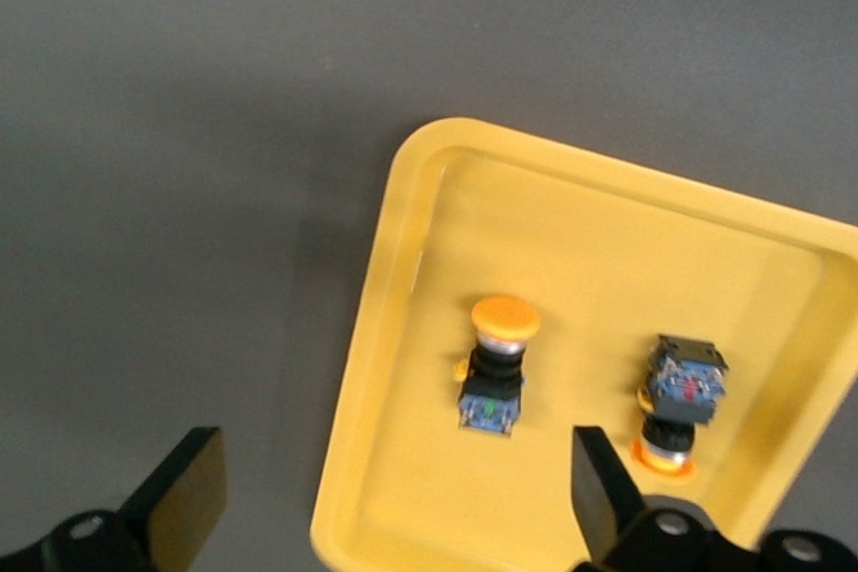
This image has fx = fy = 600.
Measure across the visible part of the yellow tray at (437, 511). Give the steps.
Actual span ≈ 26.7 cm
Edges: (355, 335), (805, 459)
Apparent span = √((805 − 355)² + (459 − 335)²) = 467 px
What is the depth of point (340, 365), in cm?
39.6
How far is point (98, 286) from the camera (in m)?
0.406
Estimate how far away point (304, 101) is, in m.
0.341
